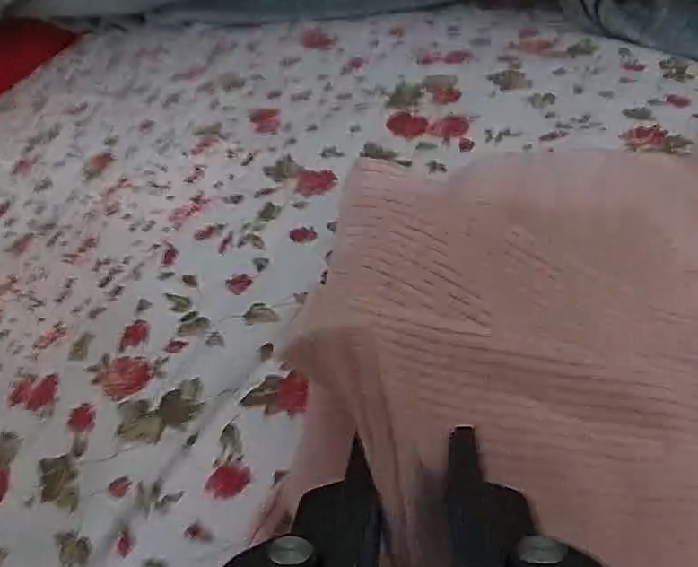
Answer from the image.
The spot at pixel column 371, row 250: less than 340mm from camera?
Yes
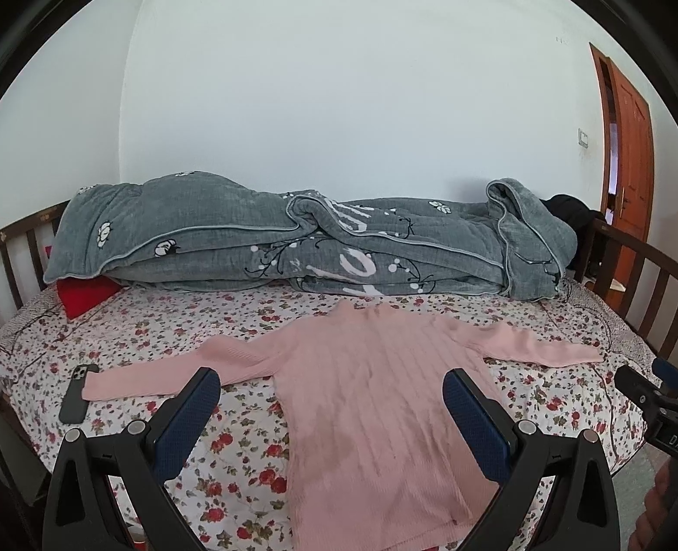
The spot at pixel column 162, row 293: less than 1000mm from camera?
Yes
